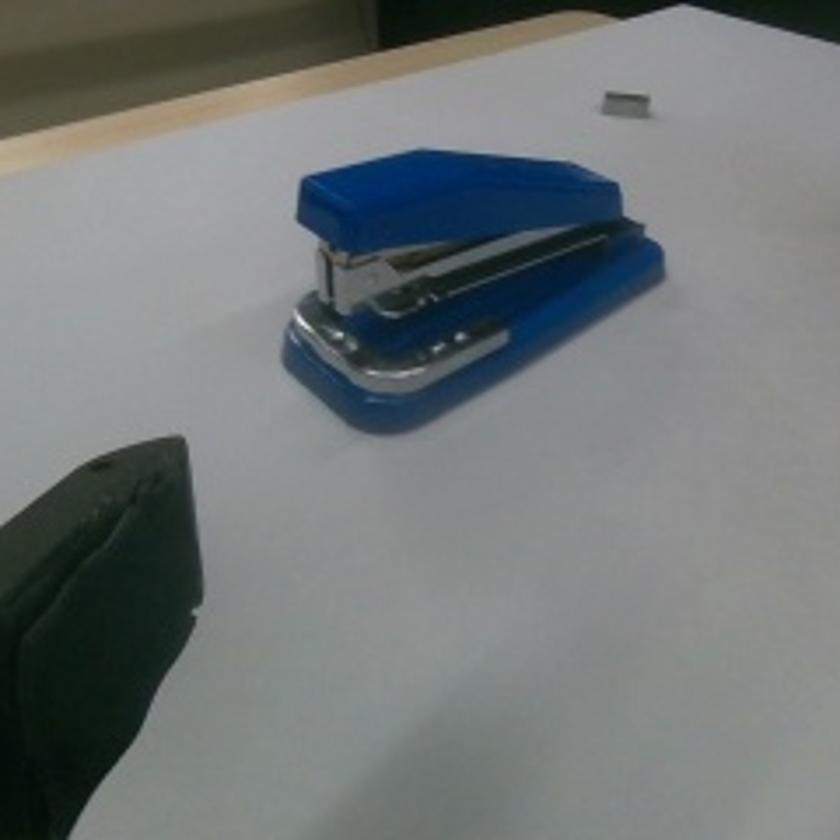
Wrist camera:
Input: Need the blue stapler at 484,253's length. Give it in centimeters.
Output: 10.8 centimeters.
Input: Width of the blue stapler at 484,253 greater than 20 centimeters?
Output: No.
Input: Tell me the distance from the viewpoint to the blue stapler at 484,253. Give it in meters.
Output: 0.227 meters.
